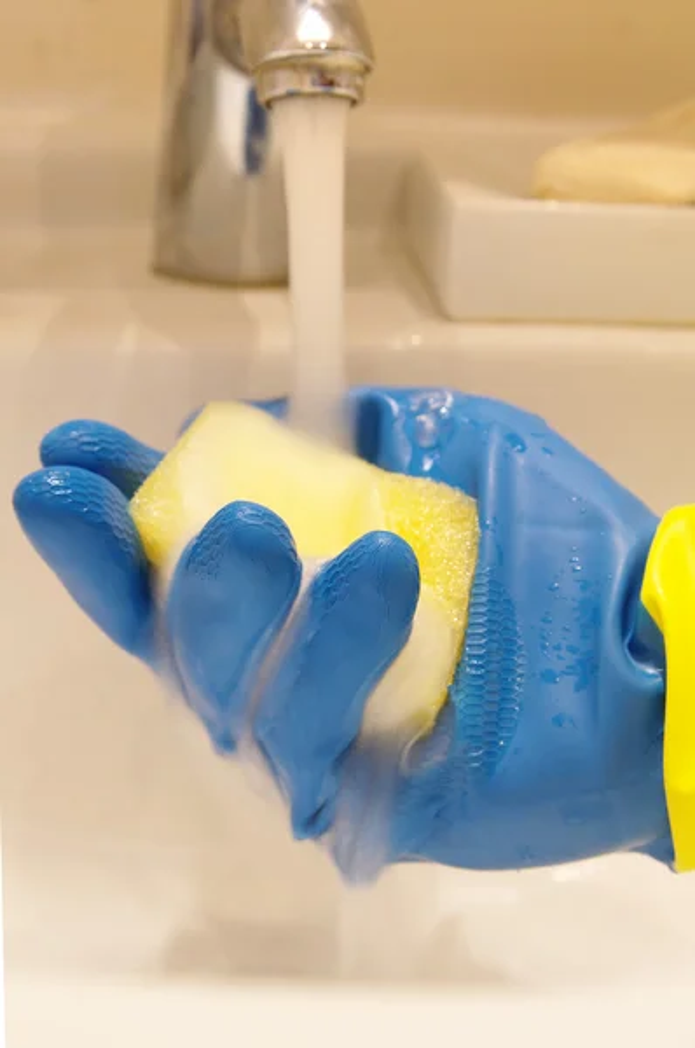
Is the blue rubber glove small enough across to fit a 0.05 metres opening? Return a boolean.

false

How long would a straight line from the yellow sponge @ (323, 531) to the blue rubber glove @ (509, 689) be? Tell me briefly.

Somewhere around 0.066 metres.

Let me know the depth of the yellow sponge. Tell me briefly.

Close to 0.450 metres.

